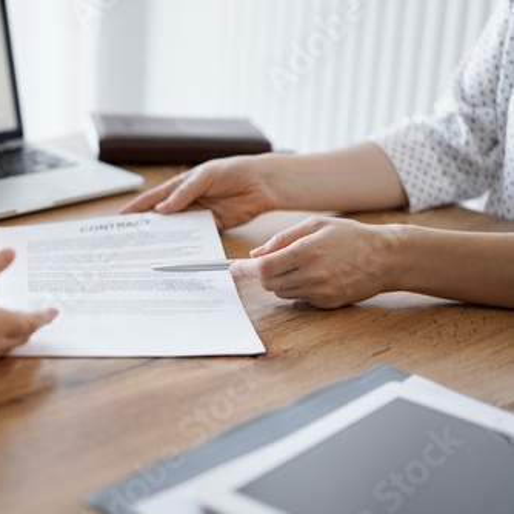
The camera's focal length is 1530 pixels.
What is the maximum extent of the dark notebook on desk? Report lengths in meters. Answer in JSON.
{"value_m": 0.20}
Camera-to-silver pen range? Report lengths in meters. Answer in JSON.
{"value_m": 1.35}
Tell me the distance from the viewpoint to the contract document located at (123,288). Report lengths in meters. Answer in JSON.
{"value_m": 1.30}
